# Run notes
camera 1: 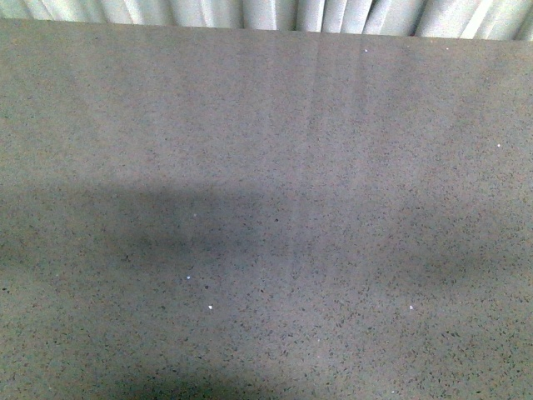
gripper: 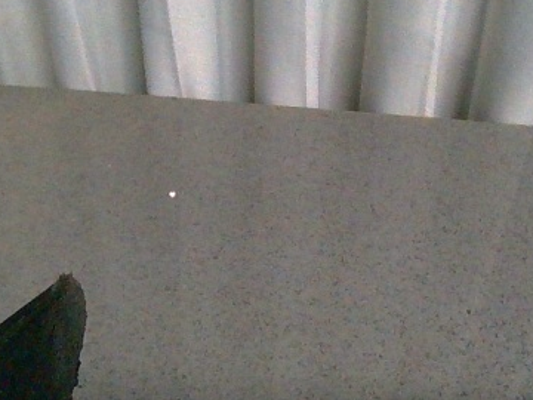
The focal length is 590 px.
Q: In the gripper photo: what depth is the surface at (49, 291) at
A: I'd estimate 9 cm.
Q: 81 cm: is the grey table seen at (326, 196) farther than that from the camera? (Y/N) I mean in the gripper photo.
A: N
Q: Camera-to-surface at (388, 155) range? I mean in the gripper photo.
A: 62 cm from the camera.
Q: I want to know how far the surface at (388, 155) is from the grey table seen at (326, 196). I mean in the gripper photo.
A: ~11 cm
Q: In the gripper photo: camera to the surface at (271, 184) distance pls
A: Estimated at 57 cm.
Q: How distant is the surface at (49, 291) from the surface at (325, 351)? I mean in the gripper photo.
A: Looks like 32 cm.
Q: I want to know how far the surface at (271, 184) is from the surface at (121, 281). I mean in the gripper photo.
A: About 18 cm, straight-line.
